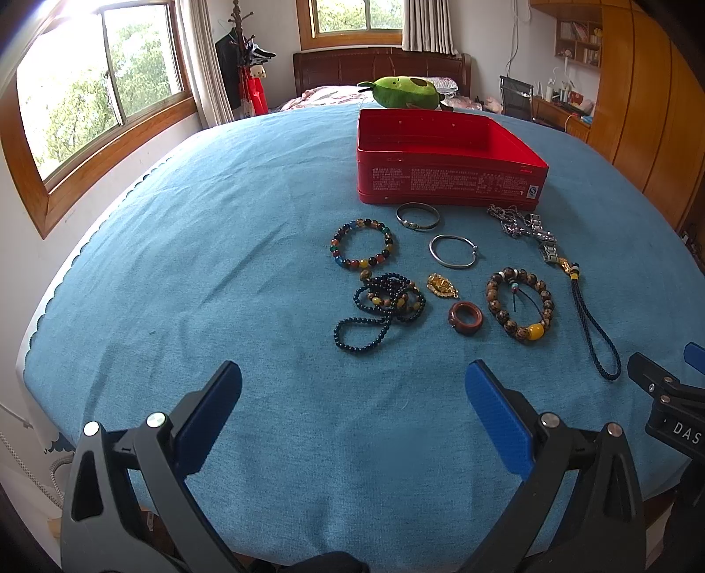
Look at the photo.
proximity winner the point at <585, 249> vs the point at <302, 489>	the point at <302, 489>
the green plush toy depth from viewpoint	566 millimetres
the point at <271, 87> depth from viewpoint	2175 millimetres
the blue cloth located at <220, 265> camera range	267 millimetres
